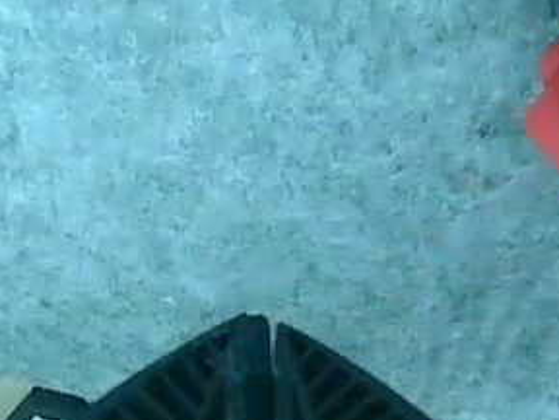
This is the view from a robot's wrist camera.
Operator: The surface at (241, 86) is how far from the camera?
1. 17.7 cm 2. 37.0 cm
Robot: 1. 17.7 cm
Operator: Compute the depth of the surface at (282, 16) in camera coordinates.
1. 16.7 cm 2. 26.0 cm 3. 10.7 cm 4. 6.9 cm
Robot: 1. 16.7 cm
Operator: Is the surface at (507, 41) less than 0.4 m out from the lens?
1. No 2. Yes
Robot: 2. Yes
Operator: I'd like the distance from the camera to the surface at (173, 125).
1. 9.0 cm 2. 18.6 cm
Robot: 2. 18.6 cm
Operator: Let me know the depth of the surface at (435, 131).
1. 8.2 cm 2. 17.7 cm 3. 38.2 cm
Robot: 2. 17.7 cm
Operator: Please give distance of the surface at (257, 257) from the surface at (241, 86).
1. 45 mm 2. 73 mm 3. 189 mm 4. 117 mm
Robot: 1. 45 mm
